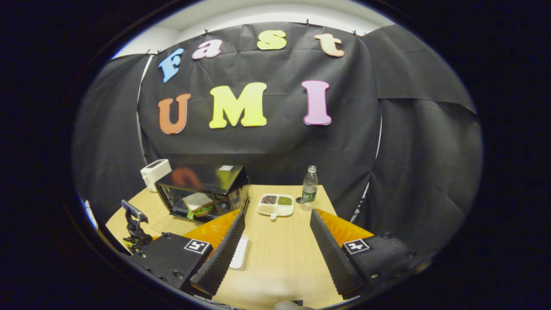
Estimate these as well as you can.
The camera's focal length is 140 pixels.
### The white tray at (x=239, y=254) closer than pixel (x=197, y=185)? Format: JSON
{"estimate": true}

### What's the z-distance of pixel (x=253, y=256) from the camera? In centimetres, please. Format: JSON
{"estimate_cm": 31.7}

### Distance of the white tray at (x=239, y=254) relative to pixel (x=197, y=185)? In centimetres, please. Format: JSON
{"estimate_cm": 29.5}

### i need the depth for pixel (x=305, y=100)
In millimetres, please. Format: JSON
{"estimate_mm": 690}

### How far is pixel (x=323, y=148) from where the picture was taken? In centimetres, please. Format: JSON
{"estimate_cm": 76.8}

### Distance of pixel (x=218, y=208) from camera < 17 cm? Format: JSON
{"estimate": false}

